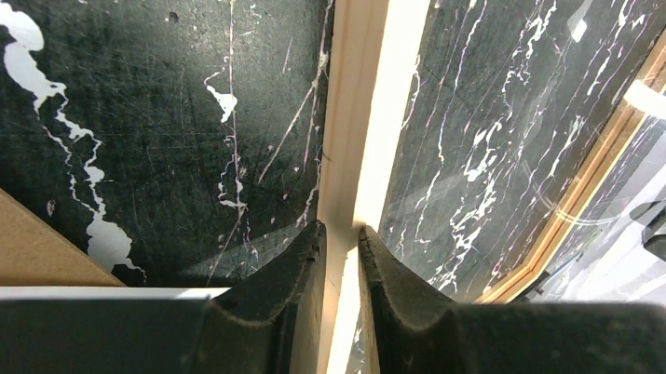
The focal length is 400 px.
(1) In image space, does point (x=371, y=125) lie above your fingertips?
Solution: Yes.
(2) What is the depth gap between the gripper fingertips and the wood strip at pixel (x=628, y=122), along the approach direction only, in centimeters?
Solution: 19 centimeters or so.
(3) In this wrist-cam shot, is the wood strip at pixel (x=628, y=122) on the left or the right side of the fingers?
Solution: That's right.
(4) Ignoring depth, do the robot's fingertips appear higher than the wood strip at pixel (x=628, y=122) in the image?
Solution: No.
